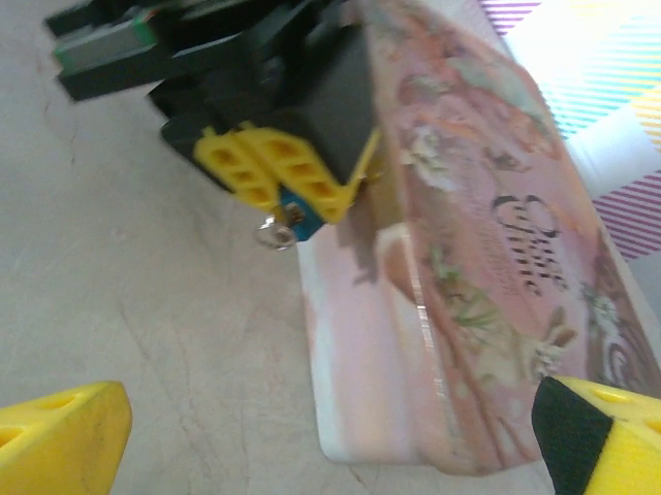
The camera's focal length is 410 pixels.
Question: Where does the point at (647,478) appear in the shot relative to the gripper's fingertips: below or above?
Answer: below

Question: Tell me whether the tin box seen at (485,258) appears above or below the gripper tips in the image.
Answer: above

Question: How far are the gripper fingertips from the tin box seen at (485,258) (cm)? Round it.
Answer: 11

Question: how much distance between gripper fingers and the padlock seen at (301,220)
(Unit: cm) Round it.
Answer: 8

